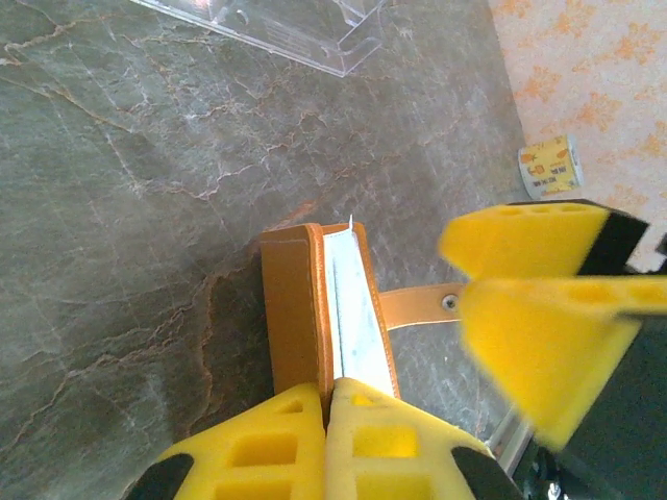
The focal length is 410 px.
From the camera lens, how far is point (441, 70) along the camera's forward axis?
39.4 centimetres

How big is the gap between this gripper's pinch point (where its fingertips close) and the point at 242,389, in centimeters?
7.1

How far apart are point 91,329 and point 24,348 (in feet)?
0.054

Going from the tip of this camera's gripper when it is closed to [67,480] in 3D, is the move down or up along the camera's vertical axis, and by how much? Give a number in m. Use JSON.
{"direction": "down", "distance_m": 0.026}

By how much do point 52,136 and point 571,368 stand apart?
0.151 metres

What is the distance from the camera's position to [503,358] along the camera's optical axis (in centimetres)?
10.0

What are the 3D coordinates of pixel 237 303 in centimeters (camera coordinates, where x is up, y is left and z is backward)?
(-2.1, 3.6, -16.0)

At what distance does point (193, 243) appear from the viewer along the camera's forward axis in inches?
5.92

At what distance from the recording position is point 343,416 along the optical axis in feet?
0.241

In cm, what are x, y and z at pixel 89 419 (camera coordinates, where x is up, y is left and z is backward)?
(-4.7, 6.7, -11.4)

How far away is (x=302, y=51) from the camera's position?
0.224 m

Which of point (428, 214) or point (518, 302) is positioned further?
point (428, 214)

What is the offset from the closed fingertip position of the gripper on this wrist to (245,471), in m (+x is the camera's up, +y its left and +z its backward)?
(0.003, 0.013, 0.035)

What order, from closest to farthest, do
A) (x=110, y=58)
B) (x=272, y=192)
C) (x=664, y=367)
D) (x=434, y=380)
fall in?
(x=664, y=367)
(x=110, y=58)
(x=272, y=192)
(x=434, y=380)

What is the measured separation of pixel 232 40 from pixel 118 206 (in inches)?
4.02

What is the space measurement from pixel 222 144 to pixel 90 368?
0.320ft

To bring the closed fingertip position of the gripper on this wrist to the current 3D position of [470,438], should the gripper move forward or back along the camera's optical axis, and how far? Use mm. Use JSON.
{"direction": "back", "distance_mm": 27}

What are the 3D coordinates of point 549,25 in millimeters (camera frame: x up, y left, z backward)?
(346, -339, -622)

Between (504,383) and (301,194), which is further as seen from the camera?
(301,194)

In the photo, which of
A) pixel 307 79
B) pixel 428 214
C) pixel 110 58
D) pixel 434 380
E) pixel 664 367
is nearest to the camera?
pixel 664 367

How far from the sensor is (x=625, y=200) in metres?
0.587

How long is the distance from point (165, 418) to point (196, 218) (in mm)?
70

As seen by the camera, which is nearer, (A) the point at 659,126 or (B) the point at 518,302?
(B) the point at 518,302

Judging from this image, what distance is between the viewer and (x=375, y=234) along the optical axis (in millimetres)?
245

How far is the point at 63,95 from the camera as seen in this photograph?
12.6cm

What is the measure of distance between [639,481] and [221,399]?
121 millimetres

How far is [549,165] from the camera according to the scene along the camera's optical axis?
1.740 feet
